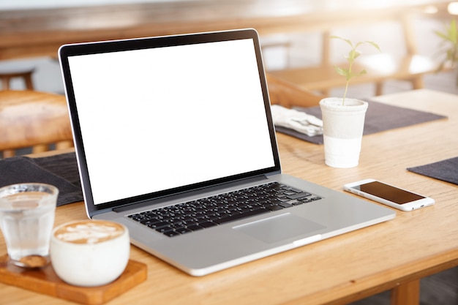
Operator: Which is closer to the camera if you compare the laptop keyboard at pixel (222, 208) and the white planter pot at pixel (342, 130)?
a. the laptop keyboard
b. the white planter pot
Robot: a
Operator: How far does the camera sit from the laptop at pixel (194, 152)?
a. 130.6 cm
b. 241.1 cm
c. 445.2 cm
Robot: a
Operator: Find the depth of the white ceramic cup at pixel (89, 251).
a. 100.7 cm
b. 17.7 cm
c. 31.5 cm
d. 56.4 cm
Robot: a
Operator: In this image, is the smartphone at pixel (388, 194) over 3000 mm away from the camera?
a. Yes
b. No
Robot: b
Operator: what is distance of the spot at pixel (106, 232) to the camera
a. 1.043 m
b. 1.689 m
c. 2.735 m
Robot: a
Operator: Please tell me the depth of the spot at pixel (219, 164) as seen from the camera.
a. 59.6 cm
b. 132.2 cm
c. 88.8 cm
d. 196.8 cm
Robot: b
